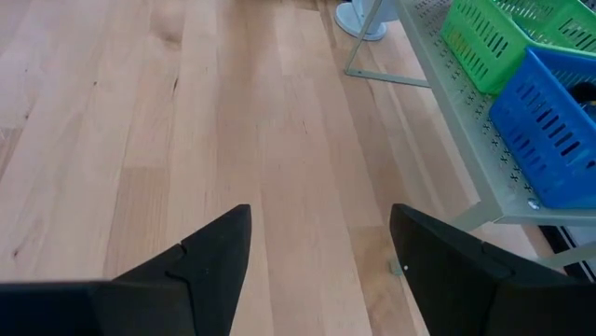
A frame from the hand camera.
<question>Relative to where the hand is now, is the green basket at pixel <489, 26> left or right?</question>
<answer>right</answer>
<question>How big is the sideways gap from the hand to the blue bin at pixel <545, 126>, and which way? Roughly is fine.</question>
<answer>right 6 in</answer>
<question>How far up or down in the gripper frame must the TCP shift to be aligned with the green basket? Roughly is fine.</question>
<answer>up 3 in</answer>
<question>How far ahead, along the approach direction, is the green basket from the gripper fingers? Roughly is fine.</question>
<answer>around 7 in</answer>
<question>Suppose you drive the end effector forward by 3 in. Would you still come up short of the blue bin at pixel <545, 126>? Answer yes or no.</question>
<answer>yes</answer>
